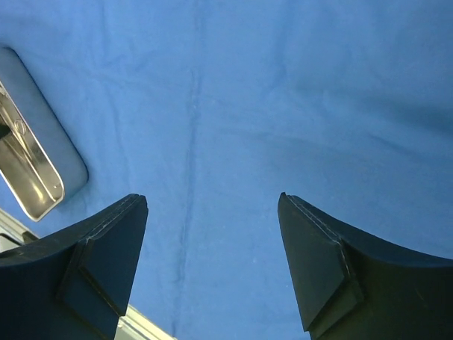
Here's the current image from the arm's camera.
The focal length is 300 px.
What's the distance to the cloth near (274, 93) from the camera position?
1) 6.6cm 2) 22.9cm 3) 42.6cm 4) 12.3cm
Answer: 2) 22.9cm
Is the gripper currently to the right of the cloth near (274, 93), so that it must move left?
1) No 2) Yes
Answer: 1) No
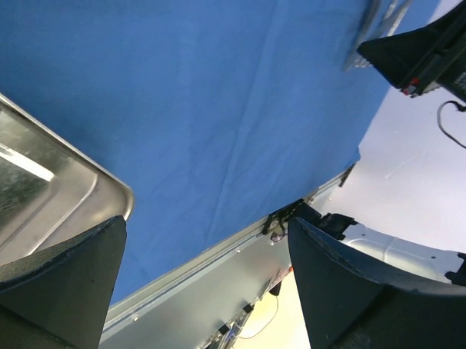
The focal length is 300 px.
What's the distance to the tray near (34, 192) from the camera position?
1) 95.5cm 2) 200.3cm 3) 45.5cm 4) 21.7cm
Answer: 4) 21.7cm
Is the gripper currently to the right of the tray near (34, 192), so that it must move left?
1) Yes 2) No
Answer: 1) Yes
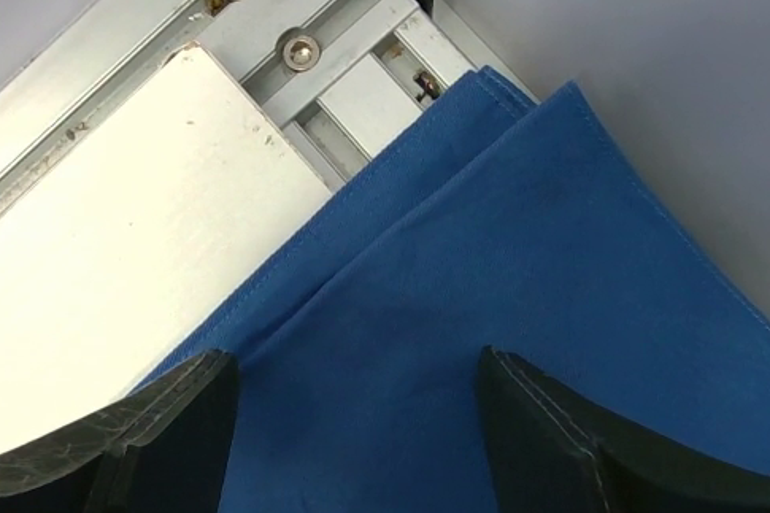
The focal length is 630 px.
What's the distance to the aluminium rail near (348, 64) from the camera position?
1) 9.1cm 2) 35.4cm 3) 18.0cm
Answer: 3) 18.0cm
